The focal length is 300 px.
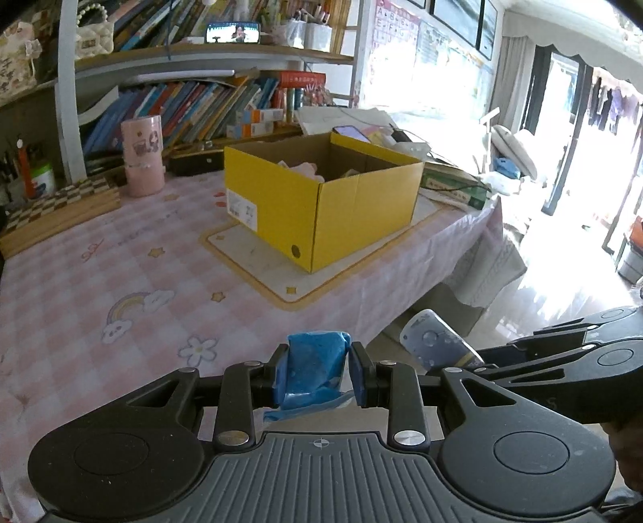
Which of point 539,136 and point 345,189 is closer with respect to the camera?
point 345,189

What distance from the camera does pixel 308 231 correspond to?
33.8cm

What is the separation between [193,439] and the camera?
0.185ft

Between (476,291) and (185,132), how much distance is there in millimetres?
1077

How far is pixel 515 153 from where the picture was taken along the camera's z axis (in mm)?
2464

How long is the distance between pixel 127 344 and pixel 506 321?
1768 millimetres

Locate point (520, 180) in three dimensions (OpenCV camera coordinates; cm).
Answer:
(181.4, -88.9, 222.8)

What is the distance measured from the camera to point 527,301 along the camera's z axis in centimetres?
166.1

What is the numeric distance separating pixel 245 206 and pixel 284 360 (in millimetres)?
344

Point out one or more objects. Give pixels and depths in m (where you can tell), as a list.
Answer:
- pink cylindrical holder [143,155]: 0.476 m
- crumpled blue packet [312,368]: 0.132 m
- pink checked table [121,262]: 0.351 m
- bottle [432,344]: 0.185 m
- open yellow cardboard box [322,197]: 0.309 m
- checkered wooden board [60,209]

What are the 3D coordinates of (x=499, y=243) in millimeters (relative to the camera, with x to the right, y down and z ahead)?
(581, -112, 865)

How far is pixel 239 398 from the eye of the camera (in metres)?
0.077

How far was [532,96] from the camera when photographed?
2.638 meters

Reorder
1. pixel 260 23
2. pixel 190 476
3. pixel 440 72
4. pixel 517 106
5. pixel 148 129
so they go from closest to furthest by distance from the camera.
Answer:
pixel 190 476, pixel 148 129, pixel 260 23, pixel 440 72, pixel 517 106

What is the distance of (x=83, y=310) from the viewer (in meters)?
0.272

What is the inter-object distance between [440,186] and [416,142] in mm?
233

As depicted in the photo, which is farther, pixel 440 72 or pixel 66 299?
pixel 440 72

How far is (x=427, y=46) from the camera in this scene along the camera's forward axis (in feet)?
4.923
